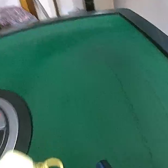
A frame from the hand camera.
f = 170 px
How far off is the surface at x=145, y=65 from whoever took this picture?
It's roughly 315mm from the lens.
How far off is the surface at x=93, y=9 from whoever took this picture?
It's roughly 1734mm from the lens.
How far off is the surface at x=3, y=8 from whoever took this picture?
It's roughly 1660mm from the lens.
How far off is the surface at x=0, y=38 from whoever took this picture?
It's roughly 514mm from the lens.
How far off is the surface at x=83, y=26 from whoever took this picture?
It's roughly 479mm from the lens.
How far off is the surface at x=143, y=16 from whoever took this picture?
It's roughly 1472mm from the lens.
